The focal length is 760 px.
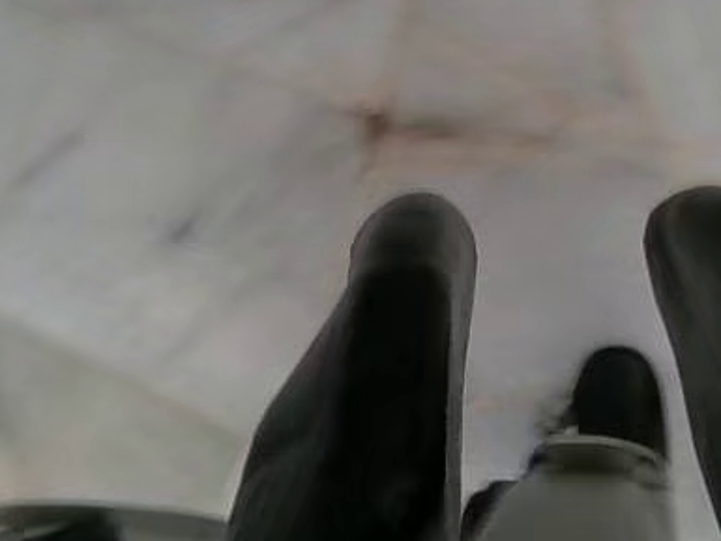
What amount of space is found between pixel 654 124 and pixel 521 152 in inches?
4.44

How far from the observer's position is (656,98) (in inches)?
23.51

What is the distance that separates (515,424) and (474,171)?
21.6 cm

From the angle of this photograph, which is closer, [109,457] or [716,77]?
[716,77]

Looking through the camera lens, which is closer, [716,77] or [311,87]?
[716,77]

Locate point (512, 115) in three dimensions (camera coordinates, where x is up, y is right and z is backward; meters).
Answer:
(0.133, 0.130, -0.632)

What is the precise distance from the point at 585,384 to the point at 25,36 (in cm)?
69.5

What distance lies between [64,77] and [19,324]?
0.264m

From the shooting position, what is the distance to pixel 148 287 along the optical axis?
2.490 feet

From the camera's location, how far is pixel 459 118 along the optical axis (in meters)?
0.647

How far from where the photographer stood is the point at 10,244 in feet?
2.748

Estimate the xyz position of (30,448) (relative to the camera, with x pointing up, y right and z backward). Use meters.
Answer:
(-0.173, -0.322, -0.800)

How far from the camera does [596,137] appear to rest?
2.007 ft

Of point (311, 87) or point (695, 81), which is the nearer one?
point (695, 81)

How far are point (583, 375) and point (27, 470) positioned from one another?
553mm

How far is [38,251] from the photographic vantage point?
823 mm

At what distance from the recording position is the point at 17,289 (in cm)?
82.6

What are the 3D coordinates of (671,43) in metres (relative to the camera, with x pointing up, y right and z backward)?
(0.188, 0.258, -0.593)

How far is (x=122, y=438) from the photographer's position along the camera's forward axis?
2.486ft

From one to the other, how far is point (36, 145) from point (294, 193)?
0.323 meters

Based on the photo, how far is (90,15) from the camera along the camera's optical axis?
0.829 meters
